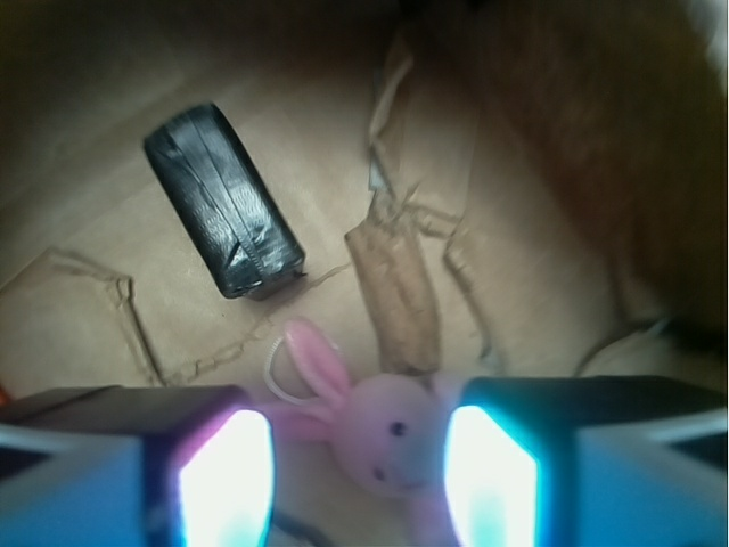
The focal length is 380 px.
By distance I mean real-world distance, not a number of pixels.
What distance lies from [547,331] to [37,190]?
191mm

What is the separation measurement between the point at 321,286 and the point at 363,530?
0.089 m

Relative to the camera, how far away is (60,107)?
0.113m

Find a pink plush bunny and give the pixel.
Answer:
(382, 433)

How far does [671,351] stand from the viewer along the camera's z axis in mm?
123

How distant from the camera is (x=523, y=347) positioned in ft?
0.474

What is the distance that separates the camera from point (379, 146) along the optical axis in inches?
5.49

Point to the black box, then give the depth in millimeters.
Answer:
(222, 199), 108 millimeters

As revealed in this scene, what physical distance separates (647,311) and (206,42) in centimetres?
18.4

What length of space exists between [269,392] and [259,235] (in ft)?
0.177

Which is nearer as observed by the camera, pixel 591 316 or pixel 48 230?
pixel 48 230

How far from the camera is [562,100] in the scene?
13.3 cm

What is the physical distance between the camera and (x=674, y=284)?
0.397 feet

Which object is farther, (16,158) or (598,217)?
(598,217)

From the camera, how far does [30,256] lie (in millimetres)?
118

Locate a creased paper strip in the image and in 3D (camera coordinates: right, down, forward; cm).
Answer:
(393,275), at (1.6, -0.1, 12.7)

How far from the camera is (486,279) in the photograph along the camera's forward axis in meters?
0.144

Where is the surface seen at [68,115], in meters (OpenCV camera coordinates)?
(-0.090, -0.053, 0.114)

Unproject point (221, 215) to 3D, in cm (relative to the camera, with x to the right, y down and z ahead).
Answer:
(-3.6, -1.8, 10.8)

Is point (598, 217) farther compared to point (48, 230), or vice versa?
point (598, 217)
